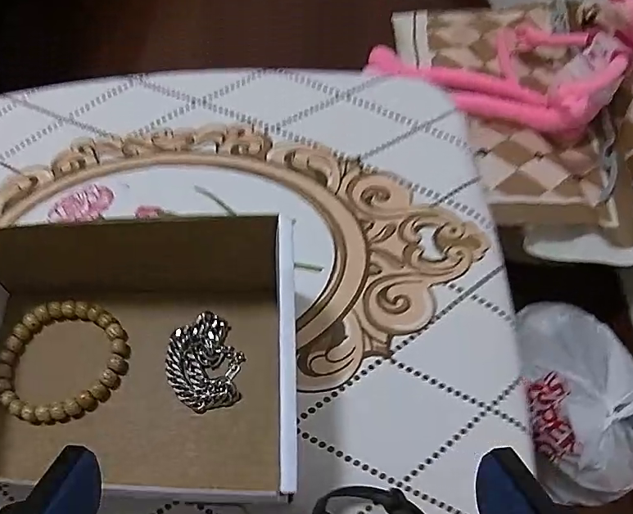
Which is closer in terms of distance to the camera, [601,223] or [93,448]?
[93,448]

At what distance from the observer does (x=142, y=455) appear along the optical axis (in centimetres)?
23.2

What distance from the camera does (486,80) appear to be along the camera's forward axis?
0.719 metres

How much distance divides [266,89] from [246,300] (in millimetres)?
183

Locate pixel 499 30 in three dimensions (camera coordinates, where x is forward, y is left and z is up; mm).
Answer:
(784, -320, 402)

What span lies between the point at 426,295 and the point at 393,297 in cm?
2.0

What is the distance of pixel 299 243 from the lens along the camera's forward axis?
0.304 metres

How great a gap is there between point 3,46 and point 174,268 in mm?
1358

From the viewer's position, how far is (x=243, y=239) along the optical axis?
240 millimetres

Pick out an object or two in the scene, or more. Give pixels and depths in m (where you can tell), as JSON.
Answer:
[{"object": "silver chain", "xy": [203, 364]}, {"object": "pink plush toy", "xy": [545, 78]}, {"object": "worktop", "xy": [373, 413], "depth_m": 0.252}, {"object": "white plastic bag", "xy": [586, 405], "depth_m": 0.527}, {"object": "wooden bead bracelet", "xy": [64, 362]}]

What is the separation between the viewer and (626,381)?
0.553m

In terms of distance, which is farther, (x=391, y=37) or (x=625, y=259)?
(x=391, y=37)

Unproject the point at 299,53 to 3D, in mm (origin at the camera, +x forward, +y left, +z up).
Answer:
(1128, 35, 482)

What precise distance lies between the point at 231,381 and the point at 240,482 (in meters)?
0.053

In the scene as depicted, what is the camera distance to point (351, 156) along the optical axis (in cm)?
34.3

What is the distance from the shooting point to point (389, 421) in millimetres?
251

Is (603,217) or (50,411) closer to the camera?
(50,411)

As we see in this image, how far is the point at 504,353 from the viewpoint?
273 millimetres
